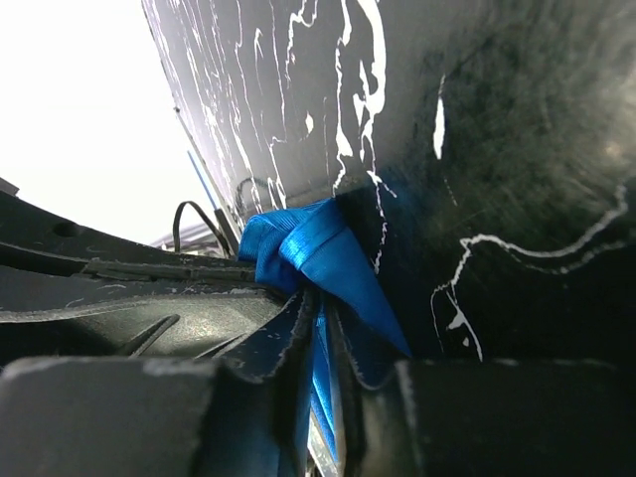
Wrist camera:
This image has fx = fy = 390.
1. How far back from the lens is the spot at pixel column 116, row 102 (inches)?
21.7 in
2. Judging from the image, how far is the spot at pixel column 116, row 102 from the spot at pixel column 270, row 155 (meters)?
0.491 m
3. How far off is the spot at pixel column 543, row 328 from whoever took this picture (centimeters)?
6.2 cm
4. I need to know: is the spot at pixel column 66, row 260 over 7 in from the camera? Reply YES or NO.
NO
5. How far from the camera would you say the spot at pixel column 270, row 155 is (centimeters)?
17.5 cm
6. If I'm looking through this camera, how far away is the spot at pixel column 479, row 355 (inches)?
3.2 in
